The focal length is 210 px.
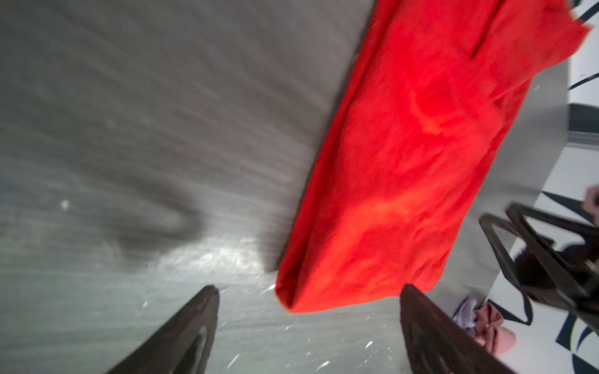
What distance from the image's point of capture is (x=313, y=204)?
0.14 m

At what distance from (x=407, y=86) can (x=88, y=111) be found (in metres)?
0.17

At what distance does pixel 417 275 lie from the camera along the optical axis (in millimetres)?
224

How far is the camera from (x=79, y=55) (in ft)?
0.23

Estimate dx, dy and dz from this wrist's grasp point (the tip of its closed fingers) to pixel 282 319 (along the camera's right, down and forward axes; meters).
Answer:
(-0.018, 0.051, 0.069)

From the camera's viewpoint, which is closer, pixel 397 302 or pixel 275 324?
pixel 275 324

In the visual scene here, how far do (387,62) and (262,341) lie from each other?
20.4 cm

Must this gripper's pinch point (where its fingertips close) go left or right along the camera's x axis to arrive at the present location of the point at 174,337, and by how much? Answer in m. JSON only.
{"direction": "left", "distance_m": 0.040}

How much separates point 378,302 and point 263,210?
0.19m

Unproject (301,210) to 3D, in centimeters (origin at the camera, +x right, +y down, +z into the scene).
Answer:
(-0.2, 1.9, 13.6)

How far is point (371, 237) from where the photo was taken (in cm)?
16.5

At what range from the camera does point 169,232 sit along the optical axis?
10.3cm

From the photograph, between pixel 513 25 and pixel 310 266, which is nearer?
pixel 310 266

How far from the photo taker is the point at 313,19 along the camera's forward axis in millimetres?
110

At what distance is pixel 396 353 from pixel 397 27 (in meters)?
0.39

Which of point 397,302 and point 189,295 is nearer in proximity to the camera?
point 189,295

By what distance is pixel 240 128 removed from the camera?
0.11 metres

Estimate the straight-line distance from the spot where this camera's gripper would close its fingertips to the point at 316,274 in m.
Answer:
0.04

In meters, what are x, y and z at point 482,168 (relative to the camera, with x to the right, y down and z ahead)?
(0.208, -0.013, 0.247)

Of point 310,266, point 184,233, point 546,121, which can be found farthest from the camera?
point 546,121

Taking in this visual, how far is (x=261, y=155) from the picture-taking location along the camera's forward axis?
0.382 feet

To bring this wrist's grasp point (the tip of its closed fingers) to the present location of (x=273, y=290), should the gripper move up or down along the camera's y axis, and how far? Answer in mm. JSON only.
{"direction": "down", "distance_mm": 23}

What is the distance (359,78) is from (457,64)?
0.09 meters

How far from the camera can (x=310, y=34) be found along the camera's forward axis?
111 mm

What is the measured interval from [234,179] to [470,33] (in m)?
0.21

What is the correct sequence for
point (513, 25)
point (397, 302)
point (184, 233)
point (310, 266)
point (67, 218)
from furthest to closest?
1. point (397, 302)
2. point (513, 25)
3. point (310, 266)
4. point (184, 233)
5. point (67, 218)

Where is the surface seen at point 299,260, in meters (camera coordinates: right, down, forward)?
(-0.004, 0.051, 0.142)
